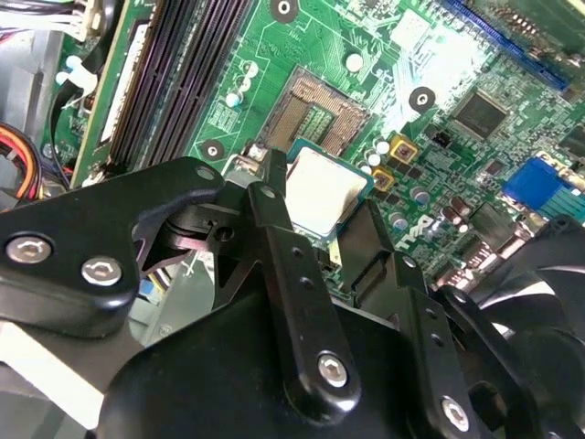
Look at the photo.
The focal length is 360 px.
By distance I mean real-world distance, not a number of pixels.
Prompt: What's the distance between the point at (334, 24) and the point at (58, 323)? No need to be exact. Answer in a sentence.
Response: It comes to 151 mm.

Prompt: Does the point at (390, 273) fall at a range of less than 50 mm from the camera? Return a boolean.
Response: false

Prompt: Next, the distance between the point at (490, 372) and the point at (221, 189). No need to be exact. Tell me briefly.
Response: Estimated: 92 mm.

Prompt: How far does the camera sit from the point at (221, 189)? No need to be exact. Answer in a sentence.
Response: It's roughly 107 mm from the lens.

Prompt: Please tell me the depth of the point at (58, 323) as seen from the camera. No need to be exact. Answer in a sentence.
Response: The point at (58, 323) sits about 60 mm away.

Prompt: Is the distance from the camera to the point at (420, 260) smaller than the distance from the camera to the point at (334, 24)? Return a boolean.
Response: false

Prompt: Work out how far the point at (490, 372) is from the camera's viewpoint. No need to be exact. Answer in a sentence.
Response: It's about 100 mm away.

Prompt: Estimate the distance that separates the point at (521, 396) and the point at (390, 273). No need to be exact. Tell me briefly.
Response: About 46 mm, straight-line.

